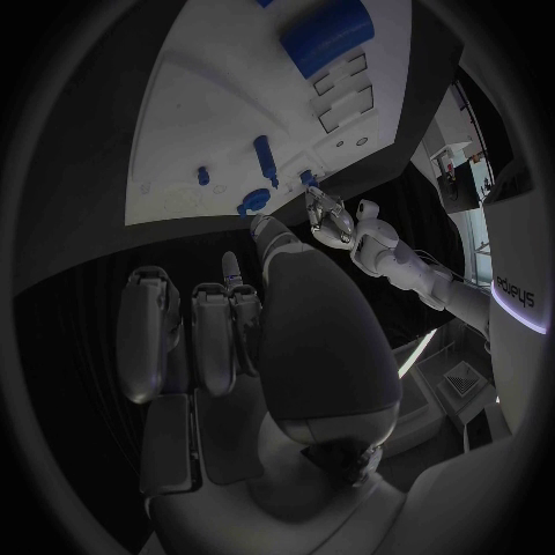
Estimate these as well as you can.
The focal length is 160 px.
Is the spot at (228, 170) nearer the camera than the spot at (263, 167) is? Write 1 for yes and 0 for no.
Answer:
0
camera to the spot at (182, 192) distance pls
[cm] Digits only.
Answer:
19.0
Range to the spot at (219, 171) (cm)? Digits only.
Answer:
17.6
